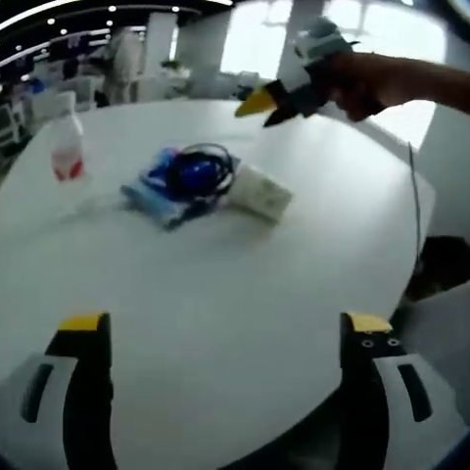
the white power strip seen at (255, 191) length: 3.3 in
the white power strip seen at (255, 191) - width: 2.2 in
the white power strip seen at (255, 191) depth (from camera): 11.2 in
